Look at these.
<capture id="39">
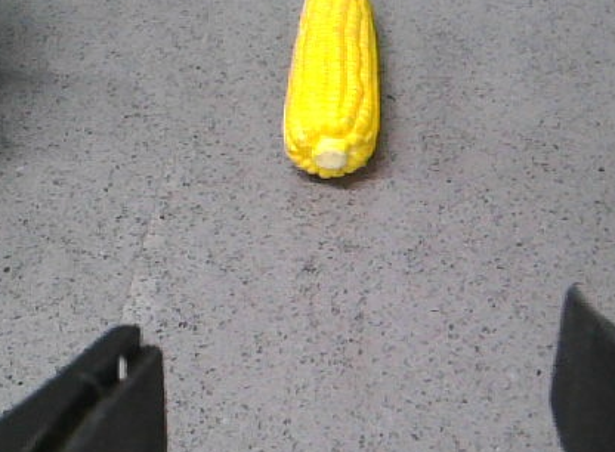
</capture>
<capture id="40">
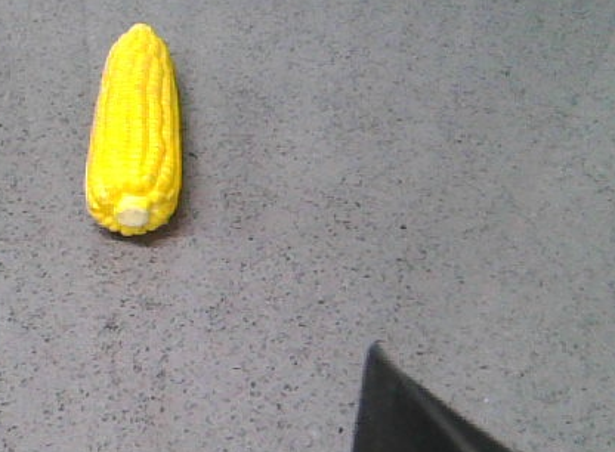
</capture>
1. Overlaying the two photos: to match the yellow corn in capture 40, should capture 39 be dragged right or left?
left
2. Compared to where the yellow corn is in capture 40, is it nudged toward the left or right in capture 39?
right
